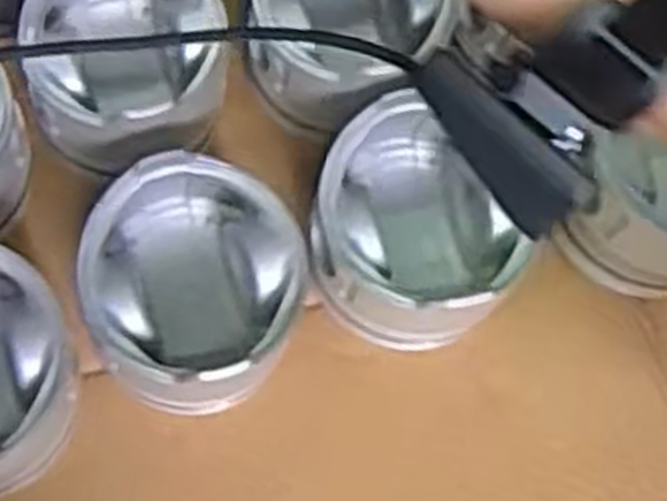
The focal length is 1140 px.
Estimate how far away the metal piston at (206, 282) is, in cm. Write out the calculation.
Edges: (190, 152), (190, 415)
True size ≈ 12.6 cm
Size in the image = 415 − 152 = 263 px
Distance = focal length × true size / size in the image = 1140 × 12.6 / 263 = 54.6 cm
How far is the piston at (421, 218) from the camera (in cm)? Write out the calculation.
Edges: (338, 132), (483, 319)
True size ≈ 11.6 cm
Size in the image = √((483 − 338)² + (319 − 132)²) = 237 px
Distance = focal length × true size / size in the image = 1140 × 11.6 / 237 = 55.8 cm
